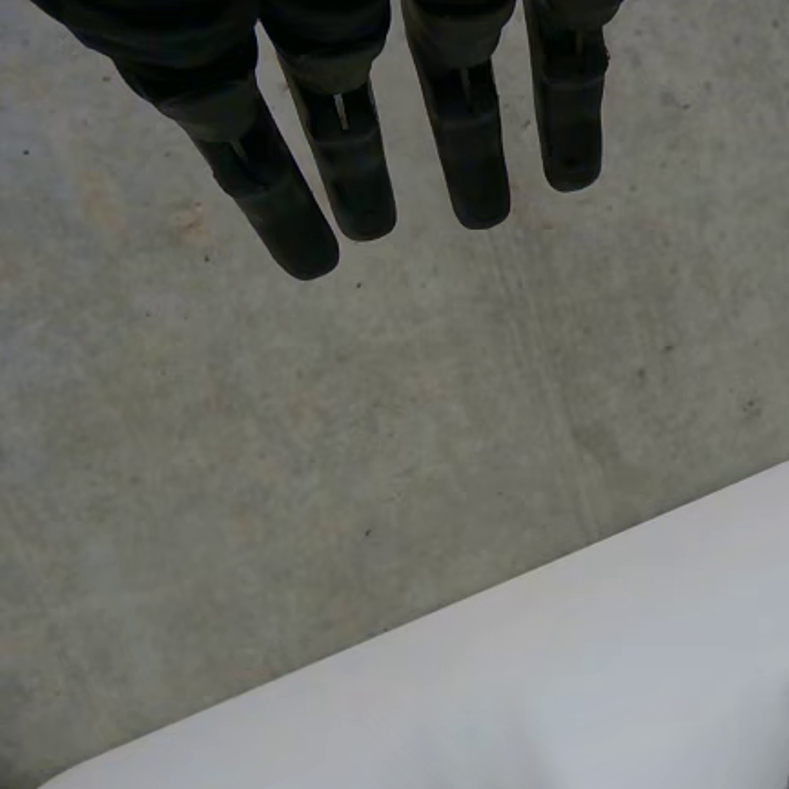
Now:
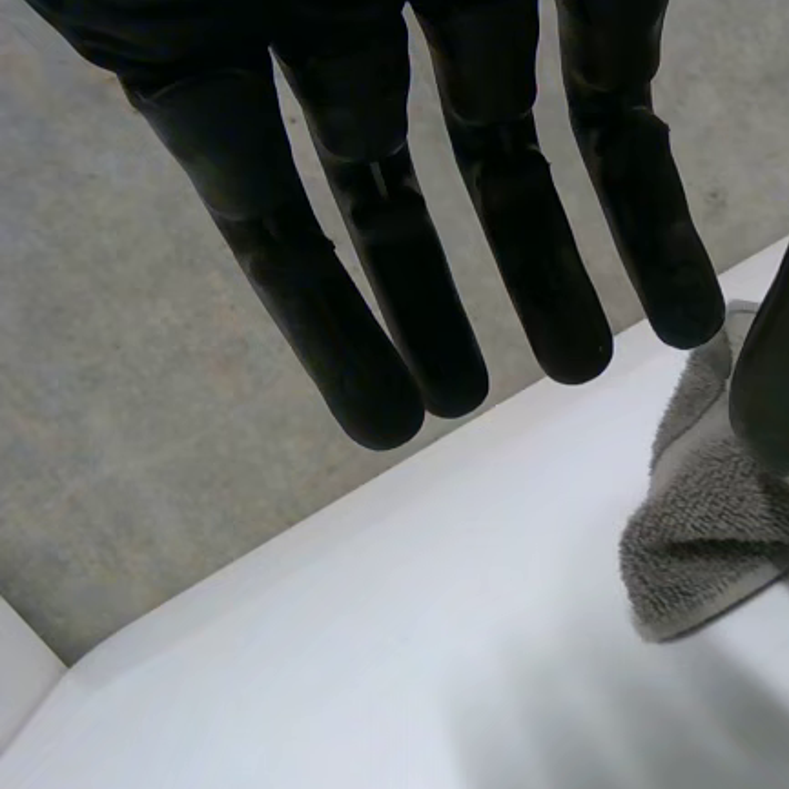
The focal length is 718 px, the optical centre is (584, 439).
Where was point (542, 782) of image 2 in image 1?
out of view
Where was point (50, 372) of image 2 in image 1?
[60, 498]
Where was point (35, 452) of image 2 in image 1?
[25, 576]
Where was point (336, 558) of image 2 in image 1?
[322, 757]
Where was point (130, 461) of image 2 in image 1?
[122, 596]
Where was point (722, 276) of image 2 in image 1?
[747, 480]
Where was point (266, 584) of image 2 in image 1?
[243, 766]
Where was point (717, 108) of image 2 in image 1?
[768, 323]
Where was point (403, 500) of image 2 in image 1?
[399, 690]
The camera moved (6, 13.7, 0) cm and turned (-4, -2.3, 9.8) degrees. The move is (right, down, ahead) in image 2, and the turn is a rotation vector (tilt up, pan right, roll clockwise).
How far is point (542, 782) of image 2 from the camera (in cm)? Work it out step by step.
Same point in image 1: out of view, so can't triangulate
Depth by eye ≈ 25.0 cm
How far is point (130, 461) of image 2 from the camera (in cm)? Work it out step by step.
Same point in image 1: (122, 596)
Lens distortion: small
Corrected for the turn = (122, 596) rotated by (4, 2.3, -9.8) degrees = (196, 612)
Shift in y = 612 − 461 = 151 px
Pixels from centre = 612 − 439 = 173 px
Depth = (focal length × move down − pixels from centre × move ahead) / shift = (718 × 13.7 − 173 × 0) / 151 = (9836.6 − 0) / 151 = 9836.6 / 151 = 65.1 cm
